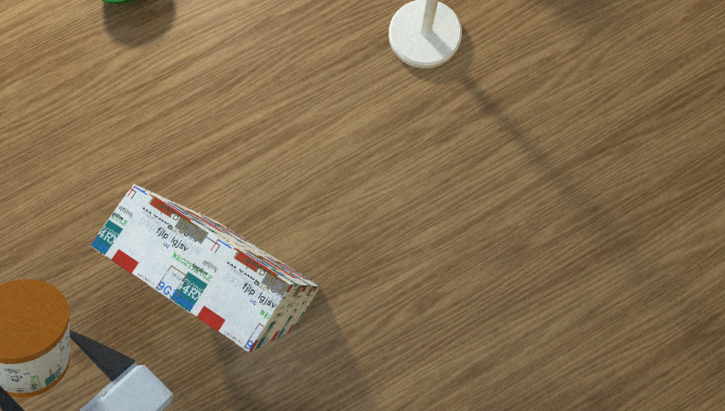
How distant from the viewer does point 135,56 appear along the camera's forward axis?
25.40 inches

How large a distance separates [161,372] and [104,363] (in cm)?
12.8

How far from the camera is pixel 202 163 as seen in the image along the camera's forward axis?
2.014 ft

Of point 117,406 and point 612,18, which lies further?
point 612,18

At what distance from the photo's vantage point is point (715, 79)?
62.1 centimetres

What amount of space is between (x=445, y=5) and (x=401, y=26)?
0.224 feet

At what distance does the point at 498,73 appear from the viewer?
0.63 meters

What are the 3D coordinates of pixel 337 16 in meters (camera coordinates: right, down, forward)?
(-0.035, -0.271, 0.650)

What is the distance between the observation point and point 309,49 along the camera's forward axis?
641 millimetres

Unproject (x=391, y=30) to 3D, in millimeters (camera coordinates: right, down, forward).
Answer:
(40, -241, 629)

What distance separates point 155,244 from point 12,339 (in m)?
0.13

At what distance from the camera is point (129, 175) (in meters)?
0.61

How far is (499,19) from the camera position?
2.111 ft

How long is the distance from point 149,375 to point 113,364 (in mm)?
37

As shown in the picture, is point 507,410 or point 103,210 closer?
point 507,410

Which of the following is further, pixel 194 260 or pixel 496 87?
pixel 496 87

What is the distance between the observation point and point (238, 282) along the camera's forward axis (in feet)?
1.22

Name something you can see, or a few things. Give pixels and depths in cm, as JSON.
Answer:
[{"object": "bottle", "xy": [22, 336], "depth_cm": 35.5}, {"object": "box", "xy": [205, 269], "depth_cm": 37.3}]
